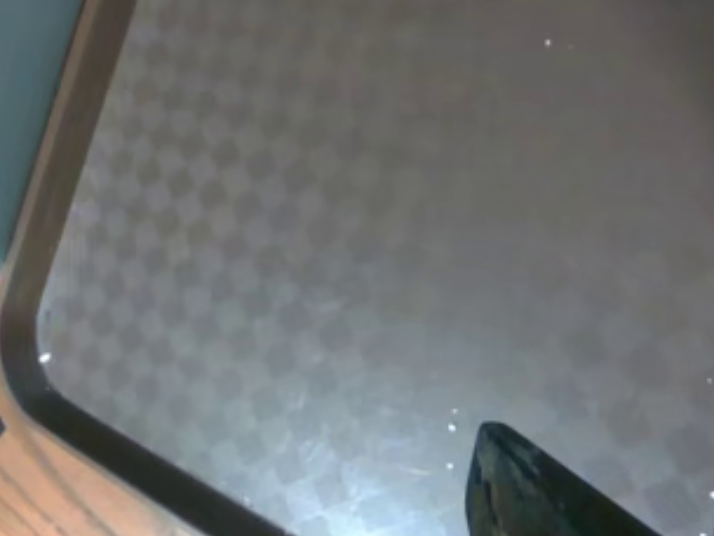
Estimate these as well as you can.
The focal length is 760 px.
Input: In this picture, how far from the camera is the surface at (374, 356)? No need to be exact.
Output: around 28 centimeters
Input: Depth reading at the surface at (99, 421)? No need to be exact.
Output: around 33 centimeters
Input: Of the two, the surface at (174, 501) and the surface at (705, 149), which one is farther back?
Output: the surface at (174, 501)
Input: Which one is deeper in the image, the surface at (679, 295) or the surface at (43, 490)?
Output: the surface at (43, 490)
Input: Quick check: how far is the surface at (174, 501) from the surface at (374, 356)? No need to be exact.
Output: around 10 centimeters
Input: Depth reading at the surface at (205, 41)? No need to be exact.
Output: around 32 centimeters
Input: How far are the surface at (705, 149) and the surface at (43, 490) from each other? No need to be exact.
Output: around 30 centimeters
